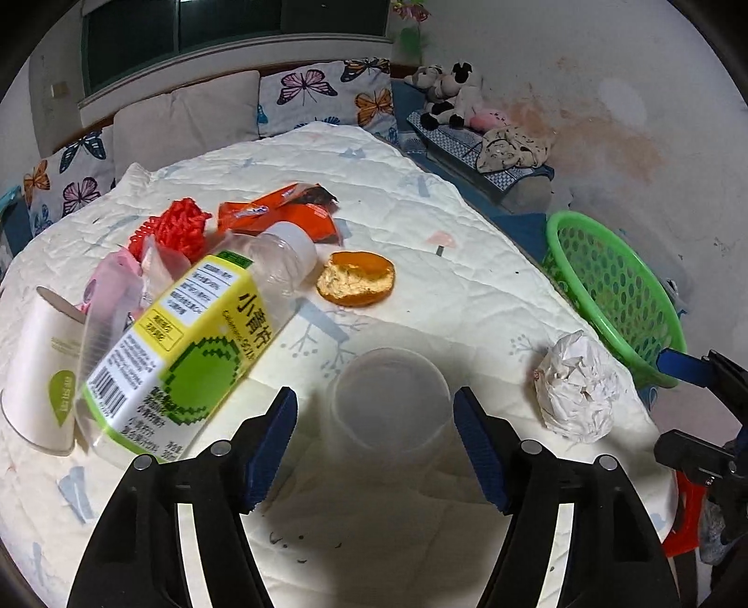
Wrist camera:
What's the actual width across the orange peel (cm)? 5.0 centimeters
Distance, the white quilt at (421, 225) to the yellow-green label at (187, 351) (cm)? 21.4 centimeters
